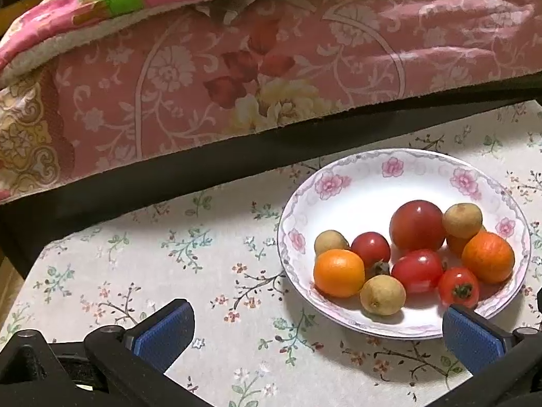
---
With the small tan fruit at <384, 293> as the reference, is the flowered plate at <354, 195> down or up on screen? up
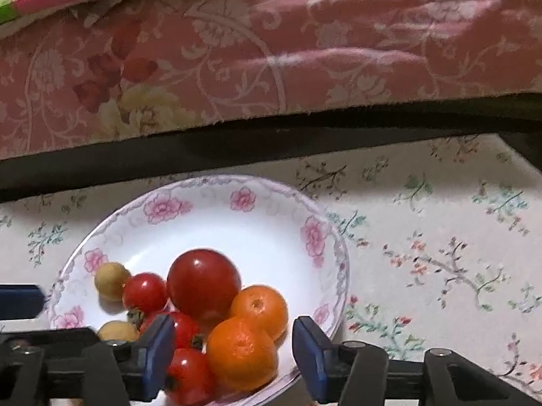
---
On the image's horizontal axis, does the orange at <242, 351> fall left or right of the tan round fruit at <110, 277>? right
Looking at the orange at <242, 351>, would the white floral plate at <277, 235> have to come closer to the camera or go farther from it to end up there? closer
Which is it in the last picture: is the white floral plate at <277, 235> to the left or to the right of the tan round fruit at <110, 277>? right
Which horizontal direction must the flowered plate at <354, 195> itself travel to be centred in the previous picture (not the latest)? left
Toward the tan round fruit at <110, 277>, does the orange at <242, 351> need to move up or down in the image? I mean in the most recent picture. up
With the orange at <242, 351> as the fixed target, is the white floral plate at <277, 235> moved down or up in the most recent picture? down
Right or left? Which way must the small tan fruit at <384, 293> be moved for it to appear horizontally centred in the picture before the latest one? left
